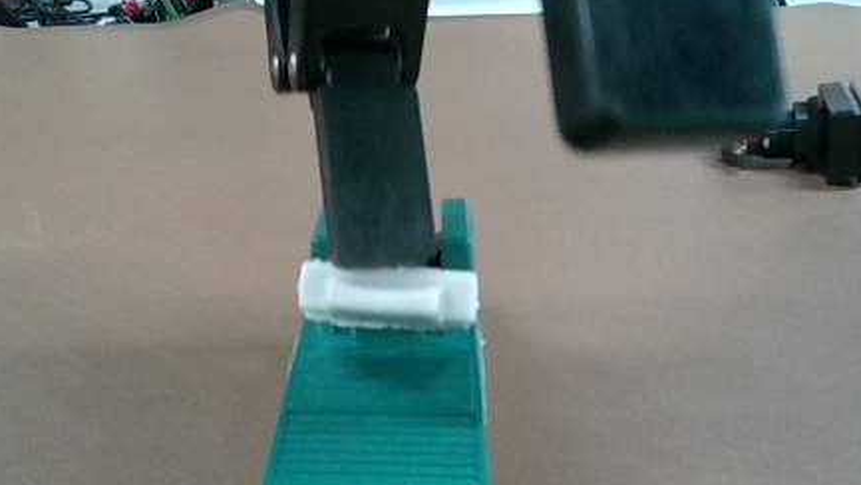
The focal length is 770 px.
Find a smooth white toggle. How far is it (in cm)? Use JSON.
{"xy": [388, 295], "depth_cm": 17.3}
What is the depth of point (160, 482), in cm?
18.9
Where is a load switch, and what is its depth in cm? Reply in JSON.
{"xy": [380, 462], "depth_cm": 14.9}
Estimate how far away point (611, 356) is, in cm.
22.9
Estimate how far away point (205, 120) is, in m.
0.447
